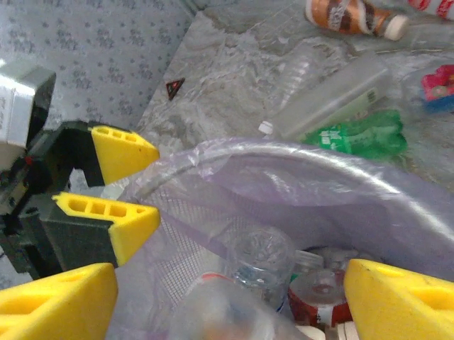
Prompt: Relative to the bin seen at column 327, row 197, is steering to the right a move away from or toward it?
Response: Toward.

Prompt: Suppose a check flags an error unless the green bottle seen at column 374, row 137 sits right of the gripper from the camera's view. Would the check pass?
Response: Yes.

